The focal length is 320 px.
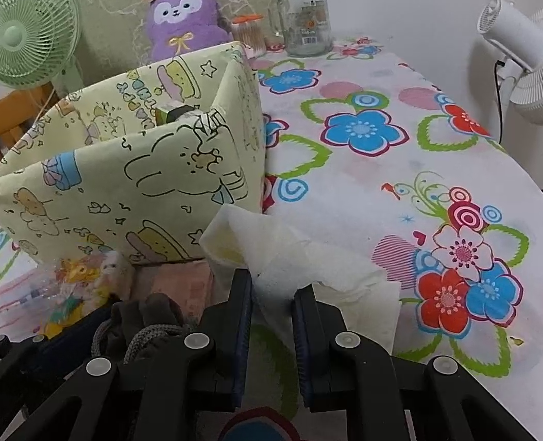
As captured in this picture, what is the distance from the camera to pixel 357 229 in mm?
197

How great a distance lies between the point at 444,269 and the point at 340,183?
0.101 m

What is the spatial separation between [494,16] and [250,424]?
2.292ft

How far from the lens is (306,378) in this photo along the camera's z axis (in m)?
0.073

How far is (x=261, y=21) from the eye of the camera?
531 millimetres

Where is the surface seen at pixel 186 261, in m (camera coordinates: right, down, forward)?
(-0.055, 0.027, 0.201)

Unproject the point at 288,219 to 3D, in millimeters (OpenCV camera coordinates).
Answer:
(12, -1, 215)

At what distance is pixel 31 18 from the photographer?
29.7cm

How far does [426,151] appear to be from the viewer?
0.240 m

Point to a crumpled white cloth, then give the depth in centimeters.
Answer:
[314,258], 13.1 centimeters

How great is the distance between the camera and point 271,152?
0.277 metres

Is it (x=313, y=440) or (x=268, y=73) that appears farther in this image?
(x=268, y=73)

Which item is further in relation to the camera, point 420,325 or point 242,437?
point 420,325

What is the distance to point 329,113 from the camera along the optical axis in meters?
0.312

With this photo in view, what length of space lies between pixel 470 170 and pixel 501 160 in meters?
0.039

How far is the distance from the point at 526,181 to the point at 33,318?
39.5 cm

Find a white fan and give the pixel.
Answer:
[535, 63]

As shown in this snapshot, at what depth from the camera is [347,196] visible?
0.220 meters

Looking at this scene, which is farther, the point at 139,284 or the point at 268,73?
the point at 268,73
